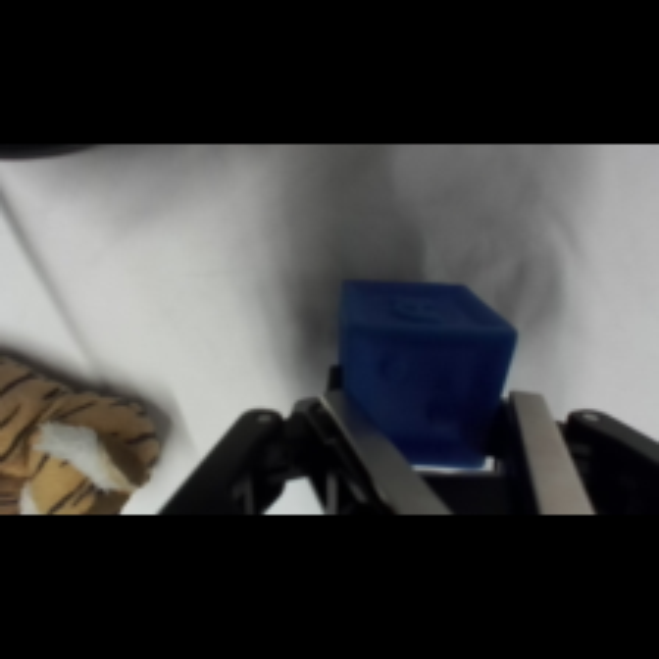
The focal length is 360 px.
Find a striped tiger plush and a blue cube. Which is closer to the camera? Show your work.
Striped tiger plush: pixel (63, 451), depth ~ 14.9 cm
Blue cube: pixel (428, 366), depth ~ 11.3 cm
Compare the depths: 11.3 < 14.9
Answer: blue cube
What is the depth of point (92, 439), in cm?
15.2
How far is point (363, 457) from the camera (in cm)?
8.3
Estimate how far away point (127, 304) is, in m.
0.172
